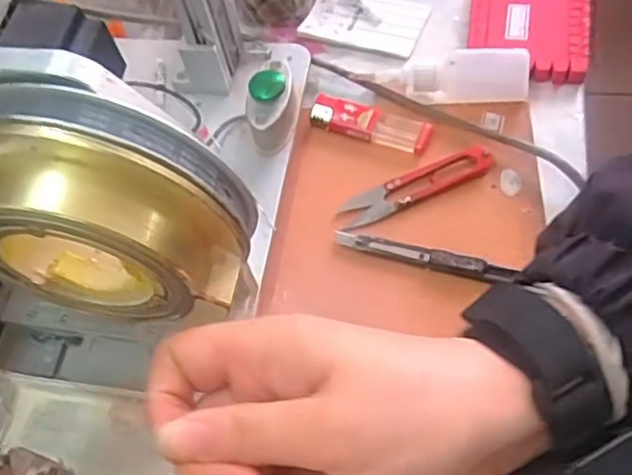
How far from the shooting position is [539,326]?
0.749 feet

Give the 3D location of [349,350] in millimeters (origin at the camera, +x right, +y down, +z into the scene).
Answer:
(11, 37, 218)

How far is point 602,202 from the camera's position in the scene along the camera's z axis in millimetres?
263

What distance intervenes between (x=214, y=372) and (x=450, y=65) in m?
0.29

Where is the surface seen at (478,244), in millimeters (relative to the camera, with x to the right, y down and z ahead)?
(98, 4, 399)

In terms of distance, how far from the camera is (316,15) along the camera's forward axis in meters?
0.52

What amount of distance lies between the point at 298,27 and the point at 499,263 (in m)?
0.24

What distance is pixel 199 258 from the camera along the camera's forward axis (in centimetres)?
24.8

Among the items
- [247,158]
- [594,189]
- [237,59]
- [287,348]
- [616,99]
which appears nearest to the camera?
[287,348]

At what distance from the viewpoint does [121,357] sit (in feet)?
1.20

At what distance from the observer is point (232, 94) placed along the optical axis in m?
0.46

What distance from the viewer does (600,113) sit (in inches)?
48.96

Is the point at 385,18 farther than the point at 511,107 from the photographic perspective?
Yes

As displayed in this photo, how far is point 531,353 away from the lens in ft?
0.73

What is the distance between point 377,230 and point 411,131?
0.08 metres

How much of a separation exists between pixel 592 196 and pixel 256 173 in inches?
8.44

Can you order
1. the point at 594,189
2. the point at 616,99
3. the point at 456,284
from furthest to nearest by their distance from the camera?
the point at 616,99 > the point at 456,284 > the point at 594,189

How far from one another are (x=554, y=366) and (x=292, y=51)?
319 mm

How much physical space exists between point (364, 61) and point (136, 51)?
169 millimetres

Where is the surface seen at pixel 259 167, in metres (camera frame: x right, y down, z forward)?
(-0.036, -0.045, 0.424)

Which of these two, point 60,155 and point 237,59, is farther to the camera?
point 237,59

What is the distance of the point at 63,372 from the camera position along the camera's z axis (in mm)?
368

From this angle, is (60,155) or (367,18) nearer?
(60,155)
